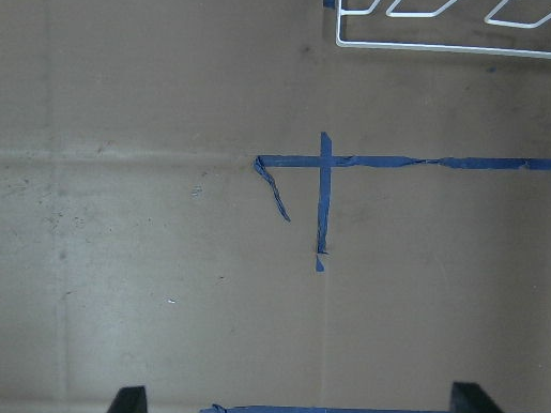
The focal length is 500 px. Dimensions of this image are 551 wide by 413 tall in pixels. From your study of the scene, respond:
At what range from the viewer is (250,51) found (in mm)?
447

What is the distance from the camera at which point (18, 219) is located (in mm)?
461

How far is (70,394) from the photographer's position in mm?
476

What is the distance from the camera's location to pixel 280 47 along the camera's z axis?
1.465 feet

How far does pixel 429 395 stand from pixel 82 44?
0.458m

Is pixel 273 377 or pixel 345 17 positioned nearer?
pixel 345 17

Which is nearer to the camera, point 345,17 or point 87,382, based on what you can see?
point 345,17

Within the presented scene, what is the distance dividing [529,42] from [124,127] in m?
0.367

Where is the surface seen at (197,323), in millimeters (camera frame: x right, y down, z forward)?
(-74, 112, 469)

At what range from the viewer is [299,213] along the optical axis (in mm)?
460

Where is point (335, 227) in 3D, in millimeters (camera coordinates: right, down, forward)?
(55, 19, 461)

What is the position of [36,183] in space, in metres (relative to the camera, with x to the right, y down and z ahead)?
(-0.223, -0.021, 0.458)

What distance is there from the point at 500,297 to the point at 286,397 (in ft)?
0.726

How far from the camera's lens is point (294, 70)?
1.470ft

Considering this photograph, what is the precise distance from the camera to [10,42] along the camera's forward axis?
17.57 inches

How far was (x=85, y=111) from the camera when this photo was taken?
0.452m

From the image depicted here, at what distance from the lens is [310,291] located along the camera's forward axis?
1.530 feet

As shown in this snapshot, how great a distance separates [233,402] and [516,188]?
1.083ft

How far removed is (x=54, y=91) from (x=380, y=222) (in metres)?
0.321

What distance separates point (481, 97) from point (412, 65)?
68 millimetres
